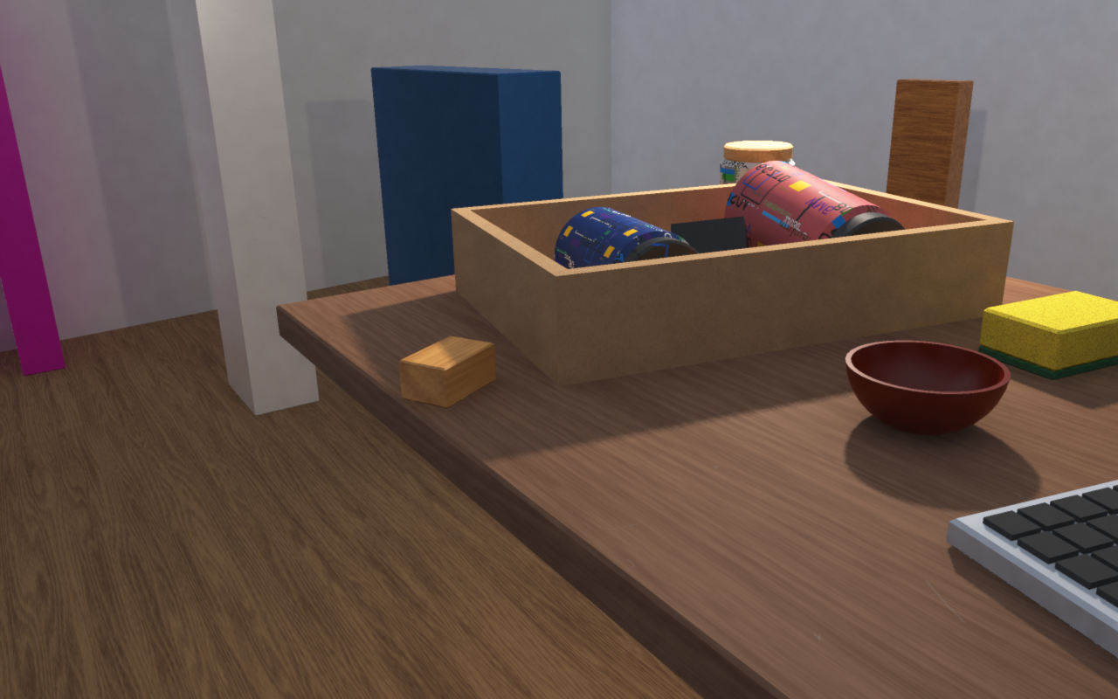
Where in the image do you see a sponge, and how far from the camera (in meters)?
(1053, 334), 0.581 meters

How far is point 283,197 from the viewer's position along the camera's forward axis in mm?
2793

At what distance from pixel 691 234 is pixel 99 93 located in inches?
140.46

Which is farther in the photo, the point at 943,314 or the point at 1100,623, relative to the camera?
the point at 943,314

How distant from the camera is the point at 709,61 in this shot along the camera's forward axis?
463.3cm

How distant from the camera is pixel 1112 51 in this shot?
3.210 m

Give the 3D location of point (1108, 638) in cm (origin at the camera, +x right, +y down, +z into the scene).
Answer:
(20.1, 10.6, 33.1)

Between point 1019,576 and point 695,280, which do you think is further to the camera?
point 695,280

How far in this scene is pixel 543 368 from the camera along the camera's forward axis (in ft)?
2.038

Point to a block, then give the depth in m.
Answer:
(447, 371), 0.560 m

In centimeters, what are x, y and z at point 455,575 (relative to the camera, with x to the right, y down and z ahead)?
(-23.4, 51.1, 204.7)

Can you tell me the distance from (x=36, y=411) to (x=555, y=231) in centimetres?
280.3

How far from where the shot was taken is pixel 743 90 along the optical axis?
450.6 cm

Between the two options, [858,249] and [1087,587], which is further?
[858,249]

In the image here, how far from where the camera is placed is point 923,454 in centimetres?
49.1

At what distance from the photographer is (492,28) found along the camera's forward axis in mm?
4649

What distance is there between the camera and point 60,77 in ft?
11.487

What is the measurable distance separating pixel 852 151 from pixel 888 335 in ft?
12.147

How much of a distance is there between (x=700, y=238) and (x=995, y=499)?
35.7 centimetres
